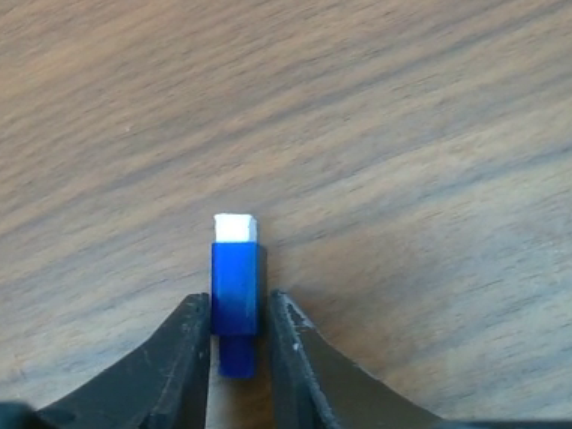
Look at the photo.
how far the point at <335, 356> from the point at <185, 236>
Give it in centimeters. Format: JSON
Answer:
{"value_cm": 6.8}
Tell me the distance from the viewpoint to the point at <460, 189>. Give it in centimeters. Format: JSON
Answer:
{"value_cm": 15.0}
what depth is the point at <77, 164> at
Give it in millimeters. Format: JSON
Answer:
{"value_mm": 166}
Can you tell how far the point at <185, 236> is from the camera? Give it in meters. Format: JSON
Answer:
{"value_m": 0.158}
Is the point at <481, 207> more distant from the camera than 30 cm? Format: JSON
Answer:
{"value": false}
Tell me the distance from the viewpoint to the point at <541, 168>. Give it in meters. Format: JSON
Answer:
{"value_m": 0.149}
